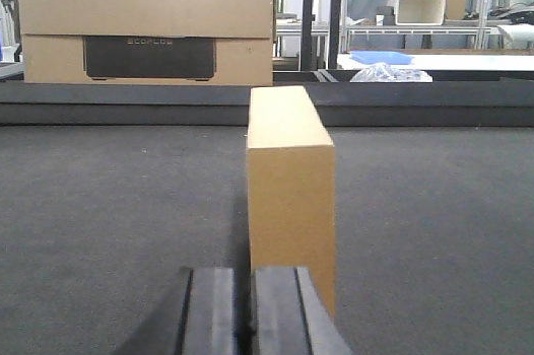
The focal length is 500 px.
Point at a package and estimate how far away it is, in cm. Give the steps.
Pixel: (291, 204)
Endpoints: (248, 201), (334, 201)
Span in the image = 334 - 248 = 86 px
Real span: about 5.3 cm
Distance from the camera = focal length * real span / span in the image = 500 * 5.3 / 86 = 30.8 cm
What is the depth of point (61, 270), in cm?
45.2
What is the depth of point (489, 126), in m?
0.963
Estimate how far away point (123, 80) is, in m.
0.962
